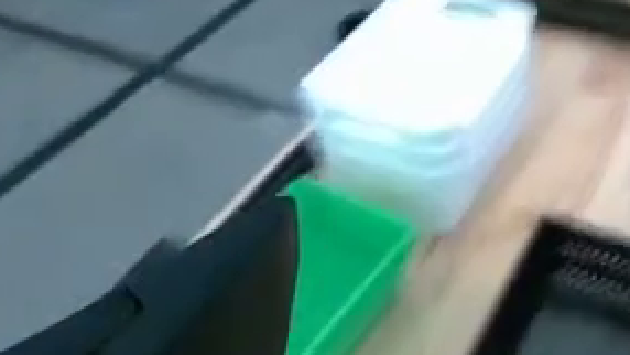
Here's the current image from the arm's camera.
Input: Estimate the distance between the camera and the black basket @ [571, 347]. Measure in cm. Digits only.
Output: 51.5
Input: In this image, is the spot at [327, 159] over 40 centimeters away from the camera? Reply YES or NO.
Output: YES.
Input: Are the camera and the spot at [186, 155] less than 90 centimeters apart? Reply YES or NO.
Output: NO.
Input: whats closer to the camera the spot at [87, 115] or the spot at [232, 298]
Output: spot at [232, 298]
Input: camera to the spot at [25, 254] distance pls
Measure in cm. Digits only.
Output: 187.1
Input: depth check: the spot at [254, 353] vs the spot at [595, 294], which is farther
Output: spot at [595, 294]
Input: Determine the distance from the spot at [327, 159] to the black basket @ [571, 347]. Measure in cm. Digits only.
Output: 23.1
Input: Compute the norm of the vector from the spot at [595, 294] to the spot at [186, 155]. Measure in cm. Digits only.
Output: 162.7
